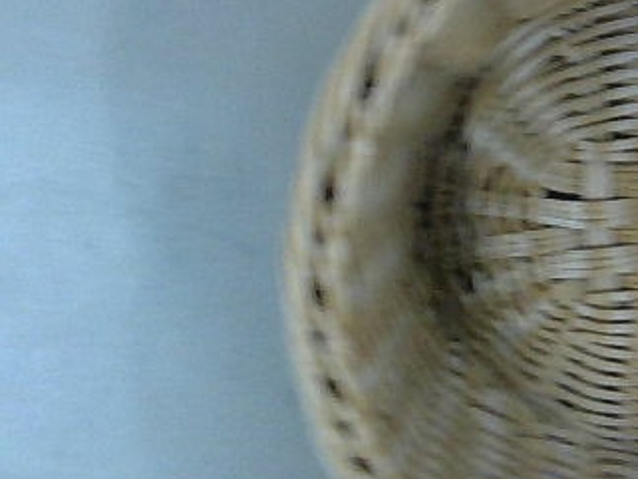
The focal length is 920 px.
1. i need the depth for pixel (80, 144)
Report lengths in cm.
The camera is 30 cm from pixel (80, 144).
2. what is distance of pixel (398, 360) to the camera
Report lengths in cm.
About 28 cm.
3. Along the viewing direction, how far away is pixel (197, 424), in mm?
Maybe 330 mm.
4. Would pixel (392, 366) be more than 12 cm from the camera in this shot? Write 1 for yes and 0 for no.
1
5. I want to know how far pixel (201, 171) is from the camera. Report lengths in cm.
Close to 30 cm.
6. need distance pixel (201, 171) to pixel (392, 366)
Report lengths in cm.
About 9 cm apart.
